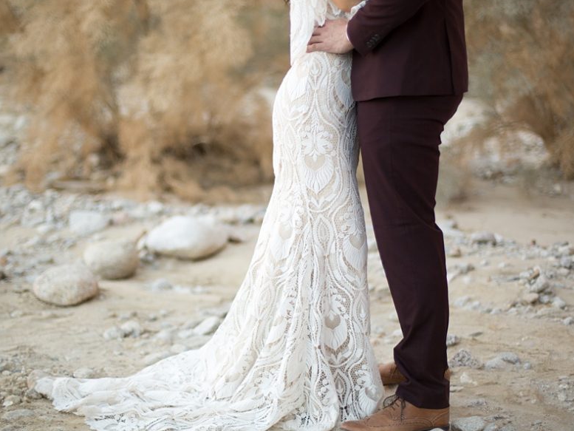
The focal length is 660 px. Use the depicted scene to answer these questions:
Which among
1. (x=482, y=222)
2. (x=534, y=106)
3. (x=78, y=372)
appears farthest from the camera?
(x=534, y=106)

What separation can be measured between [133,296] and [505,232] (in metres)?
2.84

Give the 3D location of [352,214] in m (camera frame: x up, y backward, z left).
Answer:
(0.00, -2.43, -0.24)

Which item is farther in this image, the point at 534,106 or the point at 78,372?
the point at 534,106

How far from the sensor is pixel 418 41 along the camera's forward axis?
2.10 metres

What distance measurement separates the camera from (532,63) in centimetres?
595

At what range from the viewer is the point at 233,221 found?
5.77m

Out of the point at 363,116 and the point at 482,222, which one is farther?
the point at 482,222

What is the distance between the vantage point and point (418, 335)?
7.47 feet

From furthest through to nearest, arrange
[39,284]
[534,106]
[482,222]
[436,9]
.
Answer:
[534,106] → [482,222] → [39,284] → [436,9]

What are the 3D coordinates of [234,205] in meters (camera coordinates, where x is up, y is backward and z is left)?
(0.09, -6.41, 0.51)

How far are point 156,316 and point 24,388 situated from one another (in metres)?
1.11

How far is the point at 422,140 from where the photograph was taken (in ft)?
7.15

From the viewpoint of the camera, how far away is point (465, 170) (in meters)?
6.64

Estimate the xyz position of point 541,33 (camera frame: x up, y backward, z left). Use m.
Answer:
(1.58, -5.86, -2.21)

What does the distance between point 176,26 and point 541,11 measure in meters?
3.22

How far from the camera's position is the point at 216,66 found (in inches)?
245

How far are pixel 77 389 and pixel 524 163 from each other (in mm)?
6011

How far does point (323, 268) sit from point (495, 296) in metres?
1.76

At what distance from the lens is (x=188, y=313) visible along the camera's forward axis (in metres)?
3.91

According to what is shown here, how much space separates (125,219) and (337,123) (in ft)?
12.1

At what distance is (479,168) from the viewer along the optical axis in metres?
7.67

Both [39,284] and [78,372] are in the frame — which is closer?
[78,372]
